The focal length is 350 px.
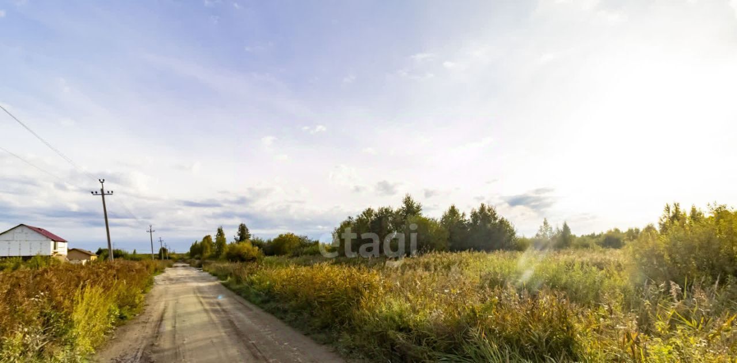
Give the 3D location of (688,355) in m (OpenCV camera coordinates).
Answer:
(3.11, 1.69, 3.38)

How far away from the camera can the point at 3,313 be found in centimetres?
491

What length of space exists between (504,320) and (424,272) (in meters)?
5.09

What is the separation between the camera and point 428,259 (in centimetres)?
1714

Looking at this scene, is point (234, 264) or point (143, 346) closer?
point (143, 346)

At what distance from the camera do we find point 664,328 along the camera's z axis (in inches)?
167

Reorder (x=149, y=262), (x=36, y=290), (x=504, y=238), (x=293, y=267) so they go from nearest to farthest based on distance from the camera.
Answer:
(x=36, y=290) < (x=293, y=267) < (x=149, y=262) < (x=504, y=238)

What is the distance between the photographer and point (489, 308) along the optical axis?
547 centimetres

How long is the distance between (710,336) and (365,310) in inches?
201

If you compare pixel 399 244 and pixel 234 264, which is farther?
pixel 399 244

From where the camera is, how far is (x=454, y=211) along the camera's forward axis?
165 ft

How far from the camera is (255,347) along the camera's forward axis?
684 centimetres

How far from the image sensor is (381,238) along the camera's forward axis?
42.5 meters

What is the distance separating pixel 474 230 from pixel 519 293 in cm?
3917

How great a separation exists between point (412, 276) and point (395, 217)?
116ft

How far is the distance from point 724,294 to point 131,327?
12.5 m

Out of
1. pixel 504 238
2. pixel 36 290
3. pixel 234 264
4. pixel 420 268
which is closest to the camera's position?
pixel 36 290

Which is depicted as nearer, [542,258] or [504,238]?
[542,258]

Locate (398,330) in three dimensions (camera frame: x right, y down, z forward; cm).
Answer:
(54, 266, 621)

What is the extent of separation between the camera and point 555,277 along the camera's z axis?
30.1 feet

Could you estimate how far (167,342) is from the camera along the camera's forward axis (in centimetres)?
730

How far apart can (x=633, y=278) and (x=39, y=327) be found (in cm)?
1126

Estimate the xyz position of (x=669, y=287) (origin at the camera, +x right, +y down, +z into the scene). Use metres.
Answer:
(6.27, 2.22, 7.25)
